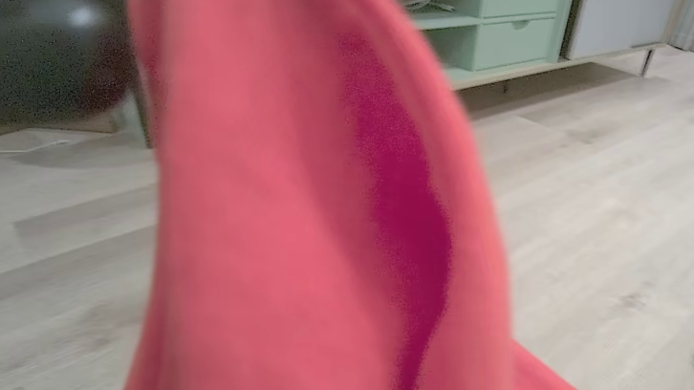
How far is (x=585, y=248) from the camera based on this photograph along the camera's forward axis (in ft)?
3.44

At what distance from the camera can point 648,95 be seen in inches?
83.91

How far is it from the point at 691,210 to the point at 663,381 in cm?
71.9

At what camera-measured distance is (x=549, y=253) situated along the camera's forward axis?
1.03 m

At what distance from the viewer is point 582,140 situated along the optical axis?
5.350ft

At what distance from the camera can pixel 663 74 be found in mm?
2504

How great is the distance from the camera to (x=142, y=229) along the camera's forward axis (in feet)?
3.69

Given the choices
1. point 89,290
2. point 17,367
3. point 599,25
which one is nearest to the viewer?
point 17,367

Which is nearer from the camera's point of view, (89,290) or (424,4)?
(89,290)

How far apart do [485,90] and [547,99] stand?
27.0 centimetres

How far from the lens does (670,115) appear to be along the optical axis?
74.73 inches

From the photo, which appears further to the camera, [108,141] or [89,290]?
[108,141]

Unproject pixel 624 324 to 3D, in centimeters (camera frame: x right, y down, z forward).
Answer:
(53.2, 24.6, 83.0)

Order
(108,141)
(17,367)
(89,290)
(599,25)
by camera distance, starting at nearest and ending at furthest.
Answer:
1. (17,367)
2. (89,290)
3. (108,141)
4. (599,25)

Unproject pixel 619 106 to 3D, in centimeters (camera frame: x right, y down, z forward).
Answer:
(117.3, -38.7, 196.1)

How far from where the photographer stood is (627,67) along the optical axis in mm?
2571

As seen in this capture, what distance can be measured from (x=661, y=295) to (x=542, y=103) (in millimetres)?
1224

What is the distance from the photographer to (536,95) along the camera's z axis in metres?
2.05

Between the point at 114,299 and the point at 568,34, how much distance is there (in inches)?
68.90

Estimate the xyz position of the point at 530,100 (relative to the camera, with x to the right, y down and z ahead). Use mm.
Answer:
(770, -397, 1976)

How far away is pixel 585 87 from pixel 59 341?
7.331 ft

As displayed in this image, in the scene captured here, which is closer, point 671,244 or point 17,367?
point 17,367

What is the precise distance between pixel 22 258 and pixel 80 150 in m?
0.54
